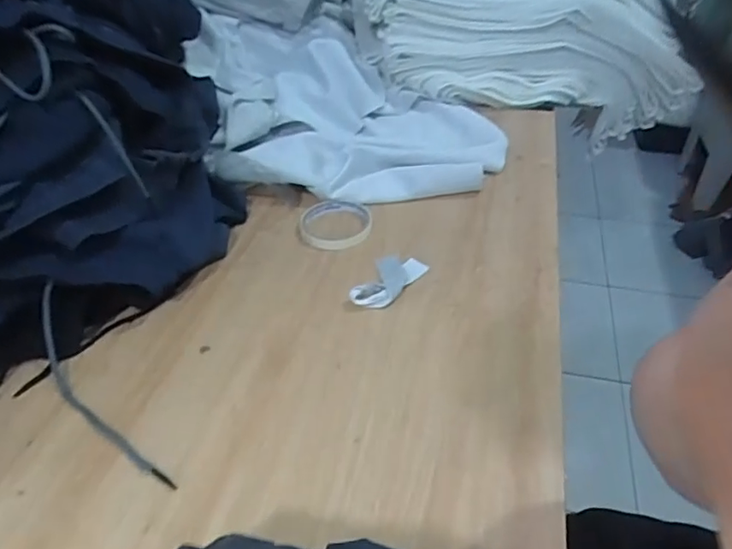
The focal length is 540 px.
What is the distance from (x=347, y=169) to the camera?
0.722 meters

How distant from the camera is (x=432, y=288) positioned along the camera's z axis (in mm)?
585

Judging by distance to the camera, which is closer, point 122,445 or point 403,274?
point 122,445

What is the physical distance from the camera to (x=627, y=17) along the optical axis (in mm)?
867

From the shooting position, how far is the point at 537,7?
0.864 metres

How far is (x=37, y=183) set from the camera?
49.5 centimetres

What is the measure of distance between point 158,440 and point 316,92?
56.8cm

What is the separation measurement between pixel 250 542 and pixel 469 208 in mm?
496

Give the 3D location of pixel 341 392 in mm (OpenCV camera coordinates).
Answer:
(-21, 106, 486)

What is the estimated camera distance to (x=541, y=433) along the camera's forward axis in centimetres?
44.2

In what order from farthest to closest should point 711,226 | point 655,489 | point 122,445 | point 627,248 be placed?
point 627,248
point 711,226
point 655,489
point 122,445

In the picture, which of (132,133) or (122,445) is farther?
(132,133)

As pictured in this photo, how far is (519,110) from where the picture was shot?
899 millimetres

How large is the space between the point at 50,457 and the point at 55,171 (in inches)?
9.72

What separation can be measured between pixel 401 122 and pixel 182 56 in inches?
13.66

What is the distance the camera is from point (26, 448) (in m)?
0.456

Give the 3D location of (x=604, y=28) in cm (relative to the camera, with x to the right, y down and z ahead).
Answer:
(38.8, -39.9, 86.8)

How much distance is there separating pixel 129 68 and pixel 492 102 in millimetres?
575

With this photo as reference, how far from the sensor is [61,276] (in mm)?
494

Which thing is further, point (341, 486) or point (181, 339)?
point (181, 339)

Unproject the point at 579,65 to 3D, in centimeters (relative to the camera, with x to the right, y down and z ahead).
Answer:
(35.4, -34.5, 88.4)

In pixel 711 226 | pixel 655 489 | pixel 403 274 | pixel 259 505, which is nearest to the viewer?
pixel 259 505

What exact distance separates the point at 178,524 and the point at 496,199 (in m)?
0.520
